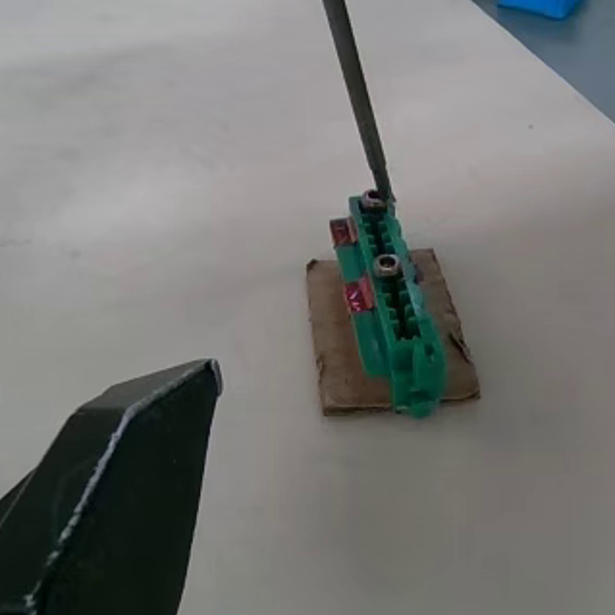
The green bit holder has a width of 1.4 cm.
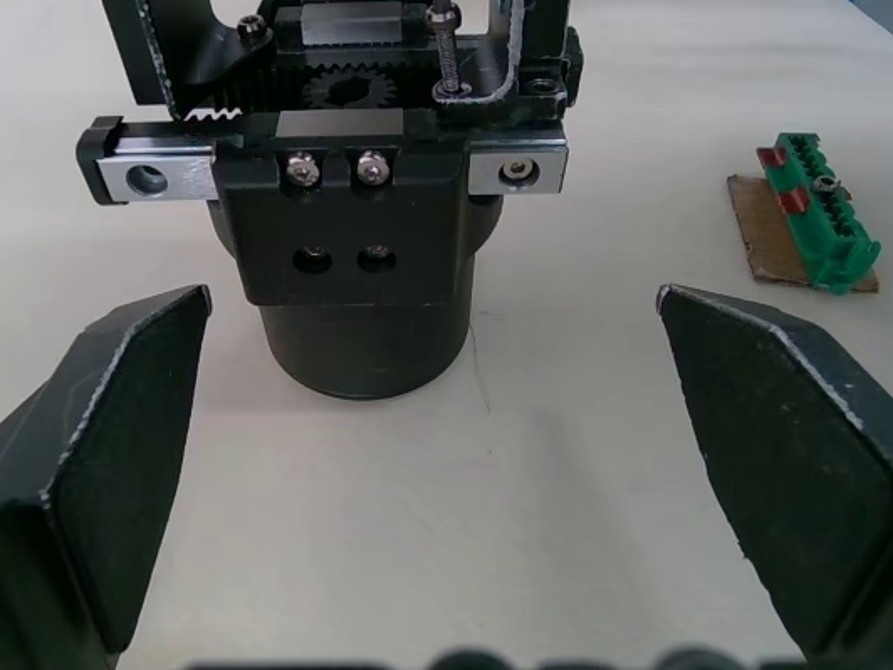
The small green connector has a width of 1.5 cm.
